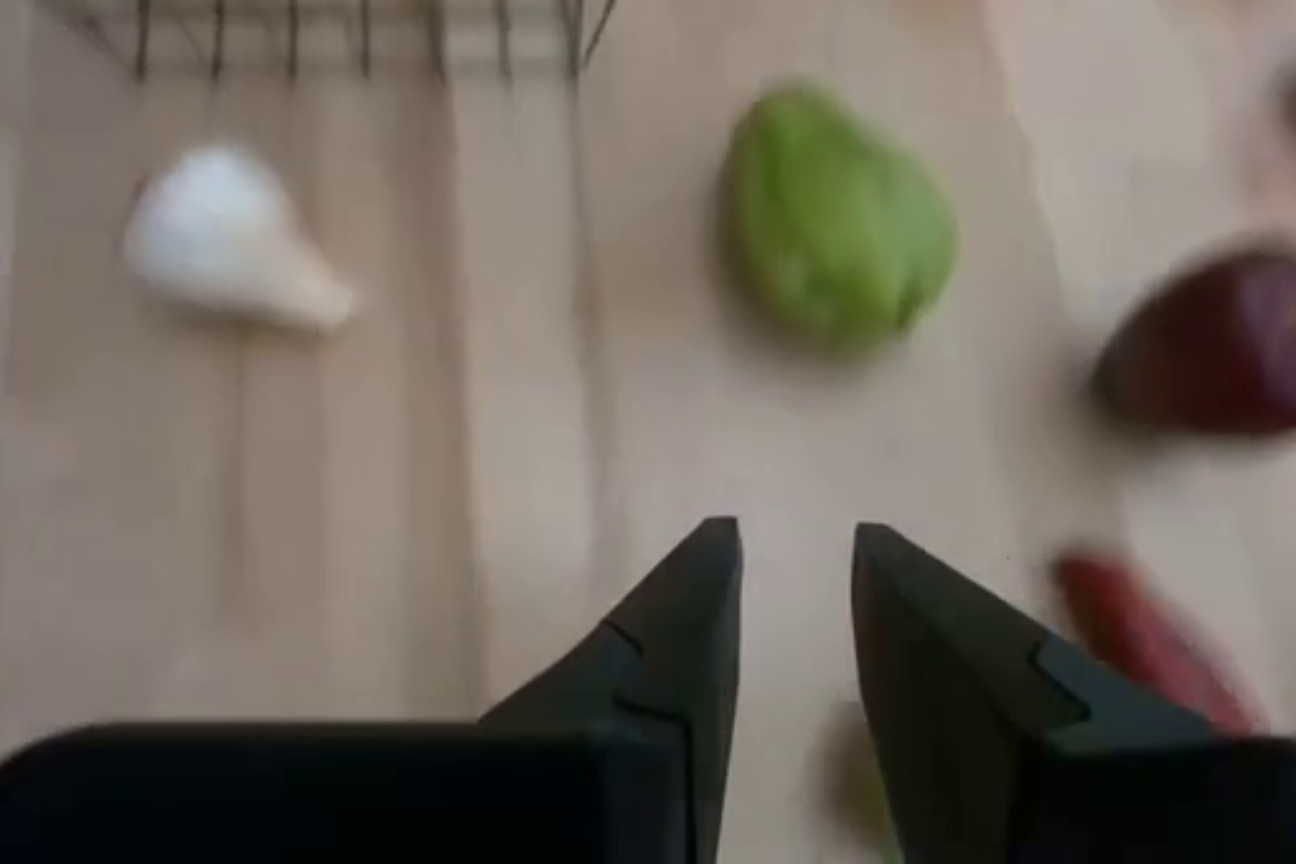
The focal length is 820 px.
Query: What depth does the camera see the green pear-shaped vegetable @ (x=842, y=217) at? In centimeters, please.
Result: roughly 26.2 cm
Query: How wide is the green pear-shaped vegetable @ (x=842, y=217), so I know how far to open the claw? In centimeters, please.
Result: roughly 8.8 cm
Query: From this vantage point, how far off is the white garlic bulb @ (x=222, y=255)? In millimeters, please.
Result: roughly 244 mm
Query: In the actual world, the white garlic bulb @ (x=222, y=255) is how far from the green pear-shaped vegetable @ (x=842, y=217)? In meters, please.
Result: roughly 0.189 m
